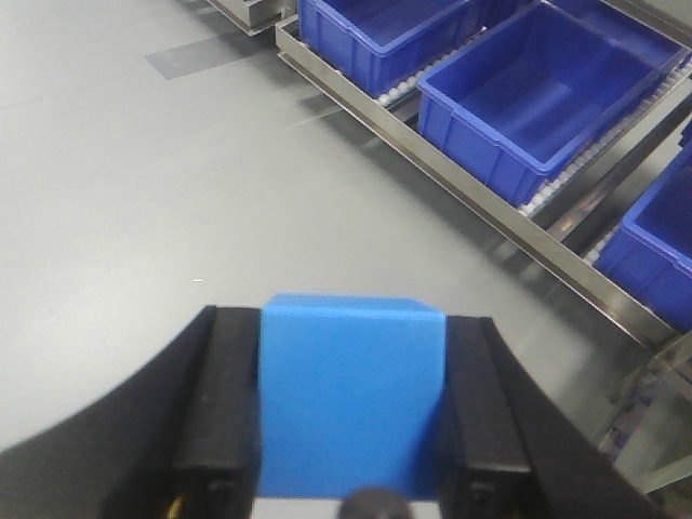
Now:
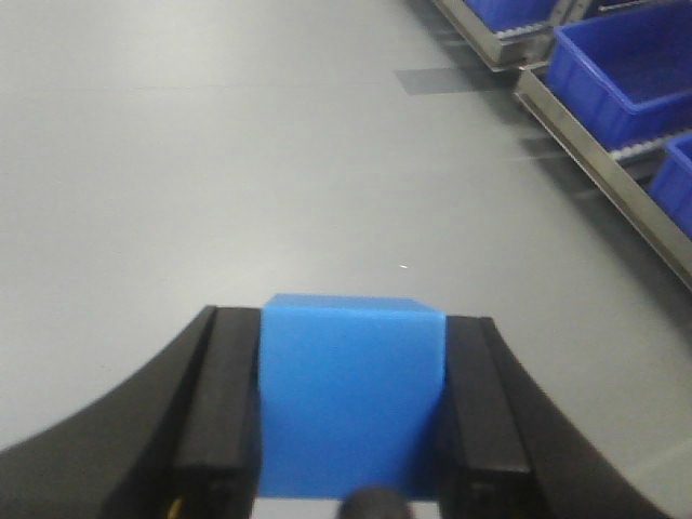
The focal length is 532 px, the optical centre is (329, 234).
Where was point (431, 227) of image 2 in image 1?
[404, 233]
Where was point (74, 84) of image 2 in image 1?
[27, 101]
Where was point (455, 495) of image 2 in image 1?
on the gripper
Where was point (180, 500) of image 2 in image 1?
on the gripper
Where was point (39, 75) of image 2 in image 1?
out of view
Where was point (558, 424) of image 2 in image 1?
on the gripper
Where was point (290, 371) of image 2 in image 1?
moved
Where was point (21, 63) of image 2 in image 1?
out of view
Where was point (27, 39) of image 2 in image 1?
out of view
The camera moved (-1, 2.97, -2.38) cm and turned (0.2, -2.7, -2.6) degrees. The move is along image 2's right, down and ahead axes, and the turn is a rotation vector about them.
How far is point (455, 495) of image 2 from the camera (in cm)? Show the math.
Same point in image 1: it moves with the camera, so can't triangulate
Estimated depth ≈ 8.8 cm
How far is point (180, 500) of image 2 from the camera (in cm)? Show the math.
Same point in image 1: it moves with the camera, so can't triangulate
Estimated depth ≈ 8.0 cm
